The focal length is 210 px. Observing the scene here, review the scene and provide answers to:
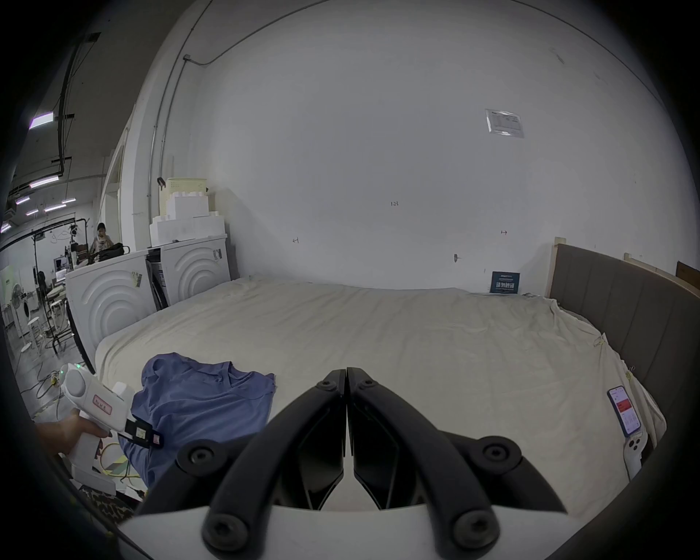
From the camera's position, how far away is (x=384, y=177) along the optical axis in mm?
1029

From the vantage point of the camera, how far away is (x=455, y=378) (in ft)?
1.363

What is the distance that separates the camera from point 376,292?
1.042 meters

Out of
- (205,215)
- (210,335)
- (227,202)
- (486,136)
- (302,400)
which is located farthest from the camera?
(227,202)

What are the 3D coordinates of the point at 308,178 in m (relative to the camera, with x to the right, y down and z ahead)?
(-0.260, -0.635, 1.173)

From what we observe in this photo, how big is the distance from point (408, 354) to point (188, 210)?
1.520 meters

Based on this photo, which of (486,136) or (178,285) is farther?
(178,285)

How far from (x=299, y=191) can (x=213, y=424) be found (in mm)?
1266

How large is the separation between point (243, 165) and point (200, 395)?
157.9 centimetres

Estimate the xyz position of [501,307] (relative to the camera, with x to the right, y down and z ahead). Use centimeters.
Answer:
(65.5, 11.7, 74.2)

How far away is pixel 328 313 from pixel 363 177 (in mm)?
767

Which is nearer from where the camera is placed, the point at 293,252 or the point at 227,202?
the point at 293,252

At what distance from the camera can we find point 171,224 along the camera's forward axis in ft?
3.144

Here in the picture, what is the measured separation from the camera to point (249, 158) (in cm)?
127.5

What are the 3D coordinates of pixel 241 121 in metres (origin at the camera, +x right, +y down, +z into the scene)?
(-0.889, -1.302, 1.212)

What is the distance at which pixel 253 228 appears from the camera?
4.641 ft

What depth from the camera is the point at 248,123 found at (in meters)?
1.200

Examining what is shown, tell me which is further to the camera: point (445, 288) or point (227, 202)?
point (227, 202)

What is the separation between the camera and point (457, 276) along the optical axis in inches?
40.65

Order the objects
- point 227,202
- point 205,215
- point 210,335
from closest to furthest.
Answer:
point 210,335 < point 205,215 < point 227,202

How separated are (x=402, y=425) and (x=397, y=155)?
118.8 cm

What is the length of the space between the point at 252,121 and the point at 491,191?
171.8cm

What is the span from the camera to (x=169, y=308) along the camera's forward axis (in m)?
0.823
